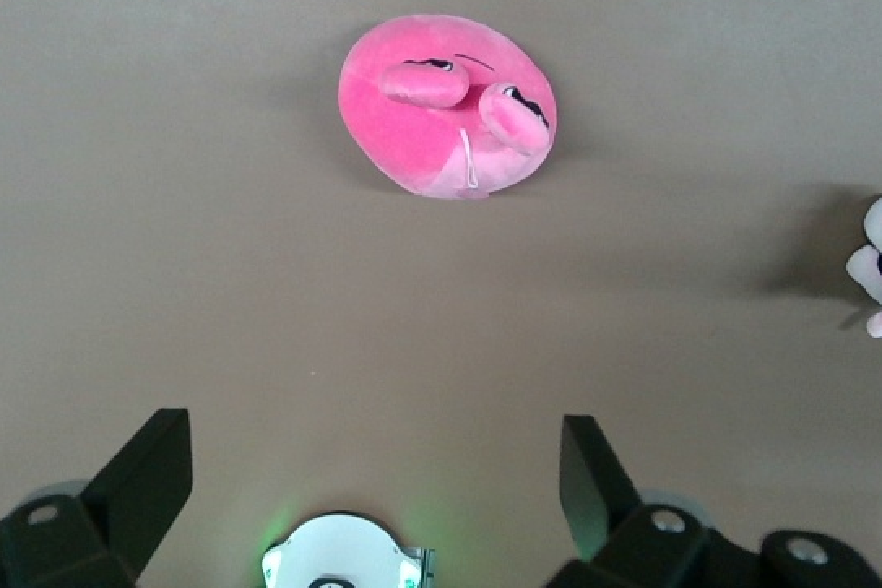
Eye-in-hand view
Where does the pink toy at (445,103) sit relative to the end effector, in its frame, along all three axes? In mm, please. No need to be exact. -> Estimate: 30mm right, 116mm up and 279mm forward.
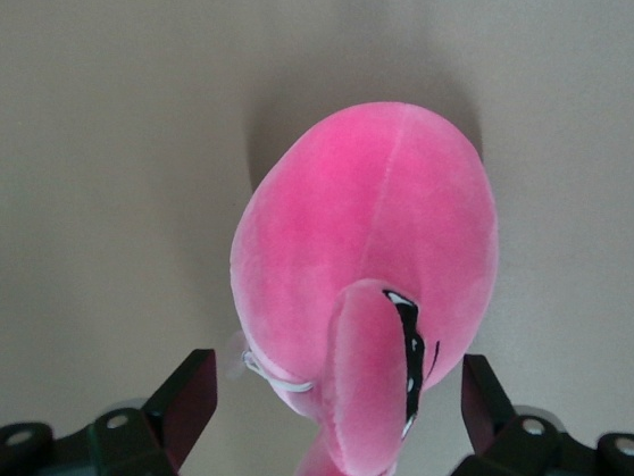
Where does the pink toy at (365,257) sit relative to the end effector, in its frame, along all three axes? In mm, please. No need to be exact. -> Estimate: 10mm right, 46mm up and 8mm forward.
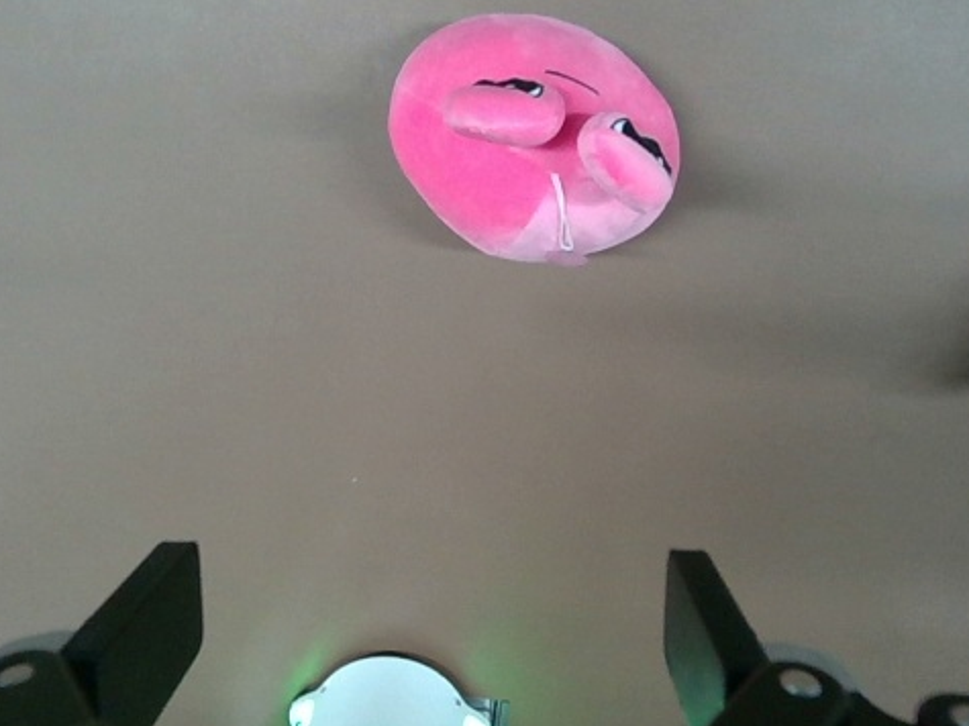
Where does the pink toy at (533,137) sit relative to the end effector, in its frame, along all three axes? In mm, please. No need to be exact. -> Estimate: 35mm right, 123mm up and 243mm forward.
